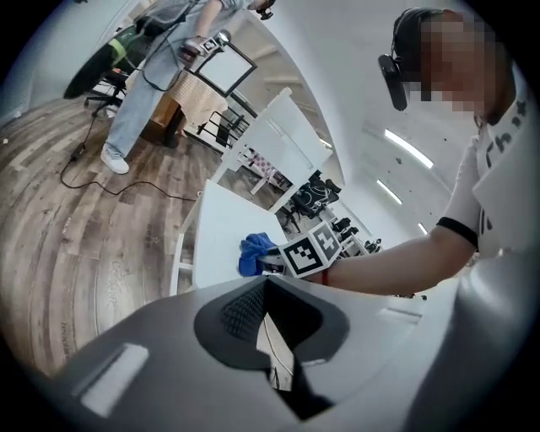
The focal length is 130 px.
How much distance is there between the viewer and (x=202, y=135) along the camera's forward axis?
6.240 feet

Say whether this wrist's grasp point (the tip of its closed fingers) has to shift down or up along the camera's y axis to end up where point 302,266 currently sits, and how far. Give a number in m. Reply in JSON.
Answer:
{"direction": "down", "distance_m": 0.034}

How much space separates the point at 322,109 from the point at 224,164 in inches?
125.33

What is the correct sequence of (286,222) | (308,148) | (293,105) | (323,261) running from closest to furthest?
(323,261) → (293,105) → (308,148) → (286,222)

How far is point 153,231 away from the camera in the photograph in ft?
1.778

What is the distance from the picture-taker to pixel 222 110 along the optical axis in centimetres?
103.7

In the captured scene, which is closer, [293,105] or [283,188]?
[293,105]

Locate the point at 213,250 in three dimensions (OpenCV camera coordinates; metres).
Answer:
(-0.119, 0.083, 0.263)

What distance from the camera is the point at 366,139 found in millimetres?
3393

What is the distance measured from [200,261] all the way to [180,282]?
46.3 centimetres

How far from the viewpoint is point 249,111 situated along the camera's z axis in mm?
1914

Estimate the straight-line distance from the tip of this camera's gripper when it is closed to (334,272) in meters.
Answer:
0.144

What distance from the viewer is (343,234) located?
5250 millimetres

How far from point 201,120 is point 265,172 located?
1.051 m

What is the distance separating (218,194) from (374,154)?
220.42 inches

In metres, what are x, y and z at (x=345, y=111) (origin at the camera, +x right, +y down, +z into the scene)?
(2.048, -2.645, 2.472)

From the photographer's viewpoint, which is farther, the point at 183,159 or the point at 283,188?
the point at 283,188

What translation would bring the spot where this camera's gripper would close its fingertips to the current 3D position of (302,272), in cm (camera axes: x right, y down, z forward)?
(5.1, 4.7, 8.7)

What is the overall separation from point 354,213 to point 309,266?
6.420 m

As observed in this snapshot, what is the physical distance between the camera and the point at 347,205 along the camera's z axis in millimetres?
5433

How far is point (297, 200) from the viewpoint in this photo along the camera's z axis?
5.884 ft

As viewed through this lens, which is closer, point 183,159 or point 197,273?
point 197,273

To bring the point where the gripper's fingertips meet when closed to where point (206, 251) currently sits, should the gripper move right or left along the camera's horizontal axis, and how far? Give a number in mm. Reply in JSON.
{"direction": "left", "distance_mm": 136}

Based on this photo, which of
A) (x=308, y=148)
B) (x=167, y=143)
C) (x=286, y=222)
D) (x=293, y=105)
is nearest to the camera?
(x=293, y=105)

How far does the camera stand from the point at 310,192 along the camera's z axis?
1.944m

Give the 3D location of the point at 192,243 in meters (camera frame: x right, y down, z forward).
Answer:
(-0.444, 0.183, 0.689)

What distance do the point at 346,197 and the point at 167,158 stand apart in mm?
6550
